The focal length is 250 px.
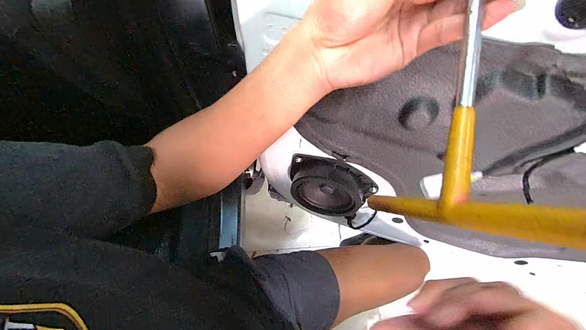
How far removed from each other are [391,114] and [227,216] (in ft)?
1.598

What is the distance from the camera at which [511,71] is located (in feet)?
0.823

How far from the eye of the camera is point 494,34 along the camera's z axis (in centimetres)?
23.3

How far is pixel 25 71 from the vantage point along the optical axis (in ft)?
0.986

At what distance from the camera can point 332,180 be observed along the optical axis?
0.491 m

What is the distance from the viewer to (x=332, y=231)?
109.6 cm

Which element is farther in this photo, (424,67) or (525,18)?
(424,67)

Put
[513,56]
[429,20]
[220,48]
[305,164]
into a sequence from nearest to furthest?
1. [429,20]
2. [513,56]
3. [220,48]
4. [305,164]

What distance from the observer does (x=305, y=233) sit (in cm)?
111.0

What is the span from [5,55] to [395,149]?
1.596 ft

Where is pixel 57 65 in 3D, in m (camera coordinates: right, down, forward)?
(-0.290, -0.122, 0.314)

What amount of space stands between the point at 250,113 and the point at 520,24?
252 mm

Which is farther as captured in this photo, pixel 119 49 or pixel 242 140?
pixel 119 49

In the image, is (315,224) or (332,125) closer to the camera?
(332,125)

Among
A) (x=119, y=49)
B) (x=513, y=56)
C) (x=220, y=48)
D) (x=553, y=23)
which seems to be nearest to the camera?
(x=553, y=23)

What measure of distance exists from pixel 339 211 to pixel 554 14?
40.5 cm

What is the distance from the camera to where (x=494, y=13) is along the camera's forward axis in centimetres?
15.0

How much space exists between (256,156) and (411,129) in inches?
7.89

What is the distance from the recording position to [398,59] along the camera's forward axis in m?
0.195

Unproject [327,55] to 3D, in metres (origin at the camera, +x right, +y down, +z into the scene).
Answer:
(0.026, -0.083, 0.192)

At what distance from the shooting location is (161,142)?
0.948 feet

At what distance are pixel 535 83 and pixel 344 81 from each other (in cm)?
20.3

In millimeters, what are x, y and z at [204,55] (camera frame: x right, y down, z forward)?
(-139, -172, 401)
